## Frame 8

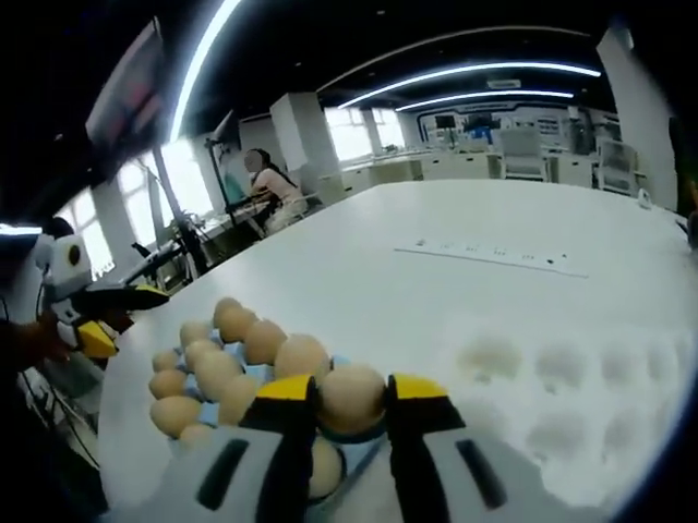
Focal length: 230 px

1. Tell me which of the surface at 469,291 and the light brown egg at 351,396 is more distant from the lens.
Looks like the surface at 469,291.
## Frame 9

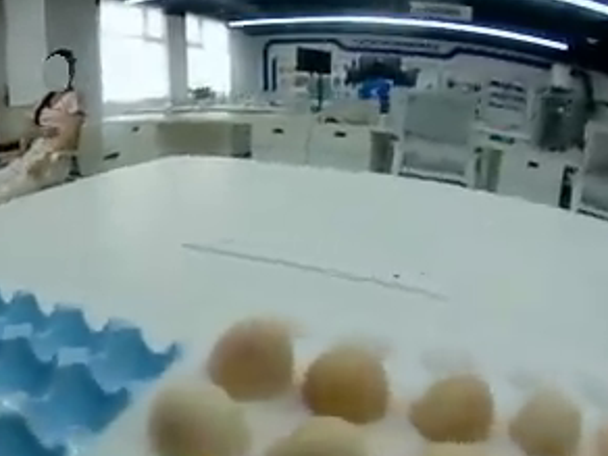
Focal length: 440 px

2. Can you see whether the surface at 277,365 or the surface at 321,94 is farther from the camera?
That's the surface at 321,94.
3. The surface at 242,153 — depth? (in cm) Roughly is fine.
The depth is 412 centimetres.
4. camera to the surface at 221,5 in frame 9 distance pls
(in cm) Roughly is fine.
The camera is 618 centimetres from the surface at 221,5 in frame 9.
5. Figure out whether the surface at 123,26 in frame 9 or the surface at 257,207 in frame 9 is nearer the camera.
The surface at 257,207 in frame 9.
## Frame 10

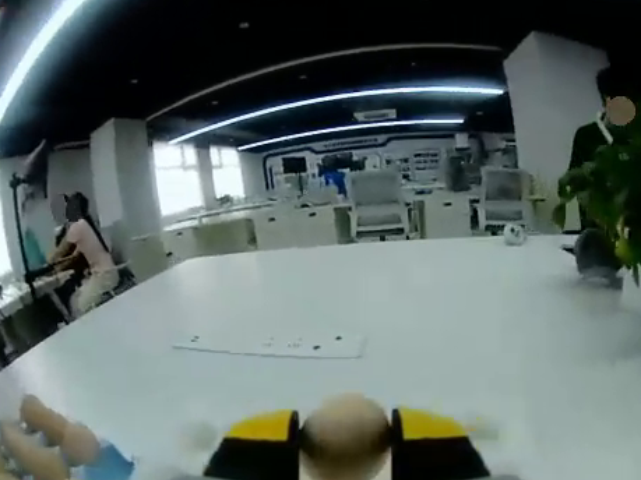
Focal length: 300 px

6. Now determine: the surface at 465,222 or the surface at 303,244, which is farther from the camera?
The surface at 303,244 is more distant.
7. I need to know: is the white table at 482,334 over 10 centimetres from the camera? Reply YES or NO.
YES.
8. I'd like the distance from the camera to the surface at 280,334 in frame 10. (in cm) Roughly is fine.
The camera is 40 centimetres from the surface at 280,334 in frame 10.
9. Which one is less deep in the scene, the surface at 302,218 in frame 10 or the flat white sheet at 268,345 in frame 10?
Looks like the flat white sheet at 268,345 in frame 10.
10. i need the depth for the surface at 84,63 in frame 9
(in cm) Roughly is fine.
It's about 388 centimetres away.
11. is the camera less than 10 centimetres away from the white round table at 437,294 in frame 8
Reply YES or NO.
NO.
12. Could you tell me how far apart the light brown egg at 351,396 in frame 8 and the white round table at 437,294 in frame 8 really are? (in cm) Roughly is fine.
The distance is about 17 centimetres.
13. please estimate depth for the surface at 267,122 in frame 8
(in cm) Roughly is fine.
Close to 391 centimetres.
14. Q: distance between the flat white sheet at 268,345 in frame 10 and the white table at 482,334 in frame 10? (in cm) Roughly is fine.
Just about 28 centimetres.
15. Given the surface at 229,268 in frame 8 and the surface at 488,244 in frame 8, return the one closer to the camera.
The surface at 488,244 in frame 8 is in front.
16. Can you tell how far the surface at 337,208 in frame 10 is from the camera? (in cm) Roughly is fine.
Depth: 251 centimetres.
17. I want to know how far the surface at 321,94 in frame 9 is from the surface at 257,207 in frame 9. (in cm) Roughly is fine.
Around 535 centimetres.
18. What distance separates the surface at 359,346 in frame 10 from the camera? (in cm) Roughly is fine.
Approximately 34 centimetres.
